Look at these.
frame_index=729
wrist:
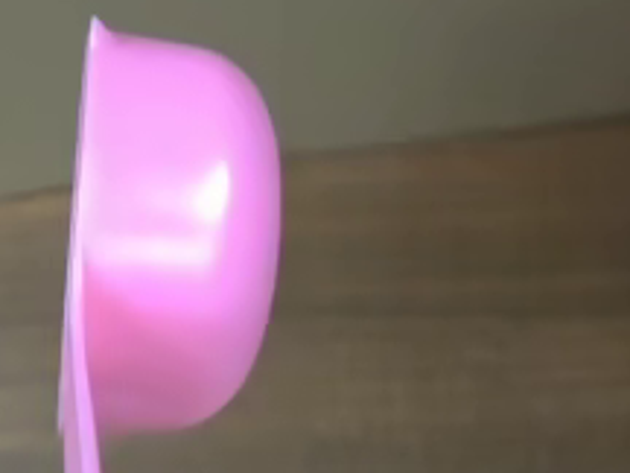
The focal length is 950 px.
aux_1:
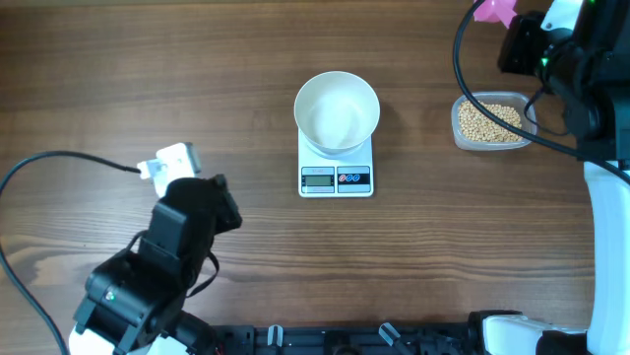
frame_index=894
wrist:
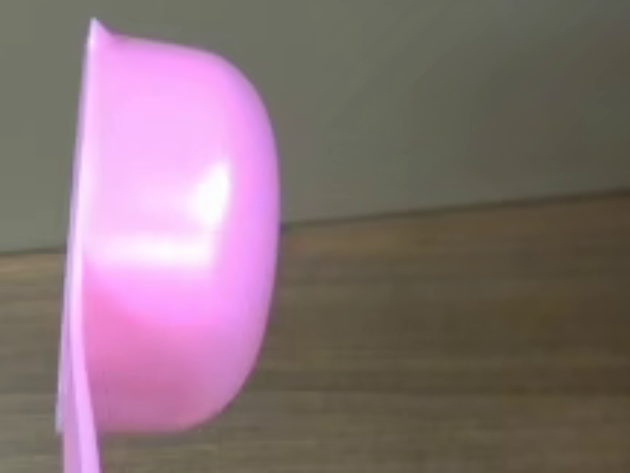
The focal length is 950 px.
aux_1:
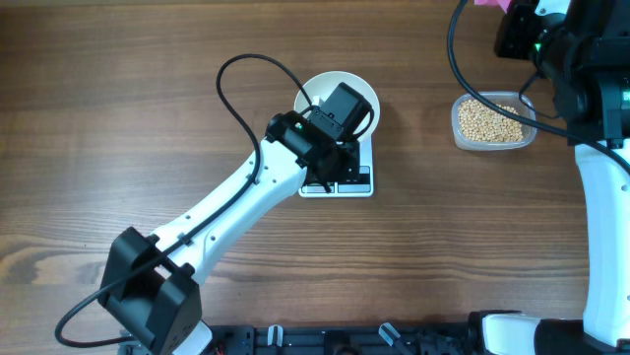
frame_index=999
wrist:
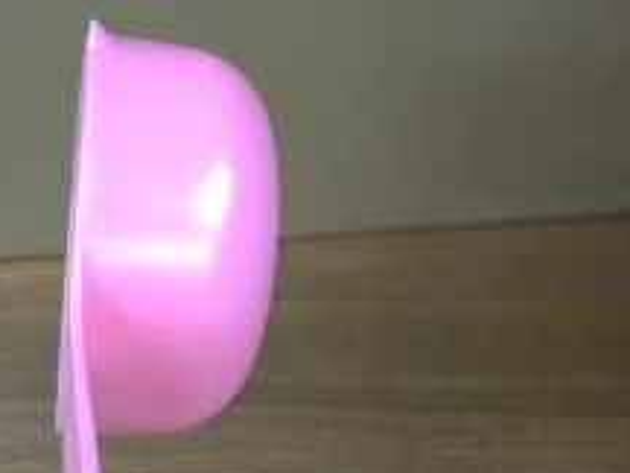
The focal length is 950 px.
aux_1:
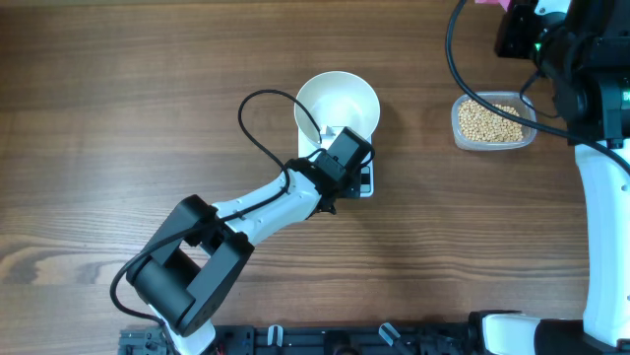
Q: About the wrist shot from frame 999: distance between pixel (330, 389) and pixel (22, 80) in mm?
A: 241 mm.
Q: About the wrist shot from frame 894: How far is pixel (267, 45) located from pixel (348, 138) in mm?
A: 92 mm.
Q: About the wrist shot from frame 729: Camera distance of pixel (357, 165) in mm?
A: 617 mm.
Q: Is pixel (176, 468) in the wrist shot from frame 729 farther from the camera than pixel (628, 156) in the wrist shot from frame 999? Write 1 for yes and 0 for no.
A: 0
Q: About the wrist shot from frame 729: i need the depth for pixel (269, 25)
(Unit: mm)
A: 517 mm.
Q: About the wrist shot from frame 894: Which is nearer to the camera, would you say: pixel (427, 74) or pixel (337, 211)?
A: Pixel (427, 74).
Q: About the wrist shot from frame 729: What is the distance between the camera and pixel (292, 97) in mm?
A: 571 mm.
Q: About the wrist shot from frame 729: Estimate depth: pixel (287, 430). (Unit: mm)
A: 516 mm.
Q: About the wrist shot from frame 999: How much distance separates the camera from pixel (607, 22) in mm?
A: 499 mm.
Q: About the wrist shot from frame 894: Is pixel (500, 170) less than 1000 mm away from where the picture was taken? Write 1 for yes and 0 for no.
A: 1
